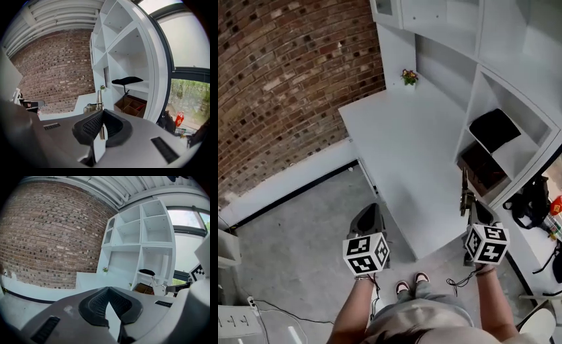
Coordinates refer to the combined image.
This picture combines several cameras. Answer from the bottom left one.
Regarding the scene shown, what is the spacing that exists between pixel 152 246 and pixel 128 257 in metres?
0.491

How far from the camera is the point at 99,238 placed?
104.2 centimetres

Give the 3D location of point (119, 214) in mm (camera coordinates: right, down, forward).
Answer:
(241, -798, 734)

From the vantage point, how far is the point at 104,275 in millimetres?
923

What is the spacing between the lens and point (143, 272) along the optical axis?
0.357 meters

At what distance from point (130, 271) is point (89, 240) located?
90.7 cm

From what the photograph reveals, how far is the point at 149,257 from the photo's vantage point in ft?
1.717

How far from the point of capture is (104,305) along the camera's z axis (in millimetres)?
84

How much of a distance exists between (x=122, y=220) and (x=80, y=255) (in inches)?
39.11

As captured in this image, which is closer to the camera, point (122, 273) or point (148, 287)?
point (148, 287)

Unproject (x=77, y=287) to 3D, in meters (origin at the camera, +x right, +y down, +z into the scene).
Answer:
(-0.374, 0.370, 0.623)

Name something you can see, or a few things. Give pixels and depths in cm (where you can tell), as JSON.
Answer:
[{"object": "small potted plant", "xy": [105, 270], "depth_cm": 95.0}, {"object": "brick wall", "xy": [47, 234]}]

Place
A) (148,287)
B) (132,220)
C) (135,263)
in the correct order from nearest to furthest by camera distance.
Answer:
1. (148,287)
2. (135,263)
3. (132,220)

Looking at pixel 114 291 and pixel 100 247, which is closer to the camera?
pixel 114 291

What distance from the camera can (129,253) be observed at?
796 millimetres

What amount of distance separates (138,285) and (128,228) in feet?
2.433

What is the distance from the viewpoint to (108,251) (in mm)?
1046

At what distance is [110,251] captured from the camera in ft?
3.567
